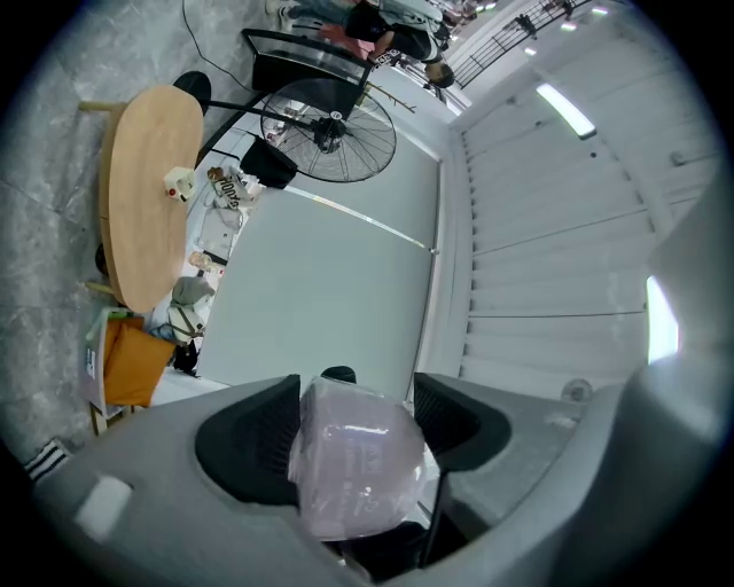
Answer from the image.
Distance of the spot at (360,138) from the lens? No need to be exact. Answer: About 3 feet.
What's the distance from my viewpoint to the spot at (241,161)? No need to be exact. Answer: About 3 feet.
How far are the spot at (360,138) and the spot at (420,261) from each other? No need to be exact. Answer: It comes to 5 feet.
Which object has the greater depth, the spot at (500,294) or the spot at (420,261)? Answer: The farther one is the spot at (420,261).
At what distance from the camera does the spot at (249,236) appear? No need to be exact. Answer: Roughly 4 feet.
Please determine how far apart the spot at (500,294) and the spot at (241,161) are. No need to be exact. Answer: Around 9 feet.
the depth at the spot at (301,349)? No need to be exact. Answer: About 4 feet.
